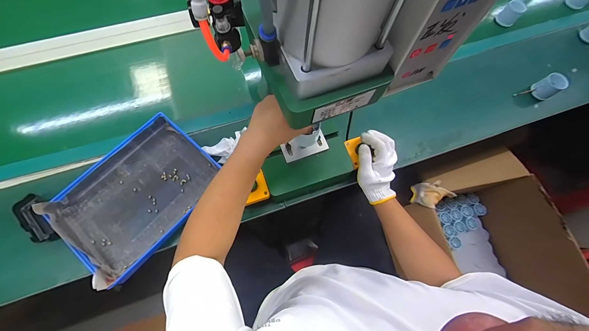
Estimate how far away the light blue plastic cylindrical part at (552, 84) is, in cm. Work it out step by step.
Edge pixels: (532, 95), (566, 77)
Physical span: about 10.9 cm
Span in the image = sqrt((566 - 532)^2 + (95 - 77)^2) = 38 px
Focal length: about 260 px
Distance from the camera = focal length * physical span / span in the image = 260 * 10.9 / 38 = 74.6 cm
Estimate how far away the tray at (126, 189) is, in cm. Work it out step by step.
Edge pixels: (187, 134), (71, 250)
Physical span: about 36.6 cm
Span in the image = sqrt((187 - 71)^2 + (250 - 134)^2) = 164 px
Distance from the camera = focal length * physical span / span in the image = 260 * 36.6 / 164 = 58.0 cm
